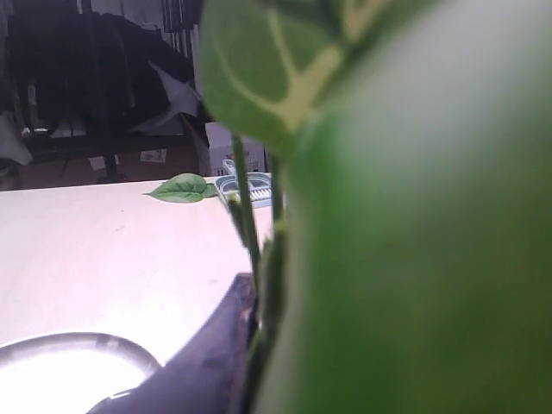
extra camera distance point (179, 205) compared to point (165, 253):
0.14 m
extra camera distance point (103, 96) compared to point (19, 391):
1.65 m
3D distance between point (19, 391) and point (57, 148):
1.77 m
point (123, 163) z-depth:
2.02 m
depth of point (52, 48):
1.91 m
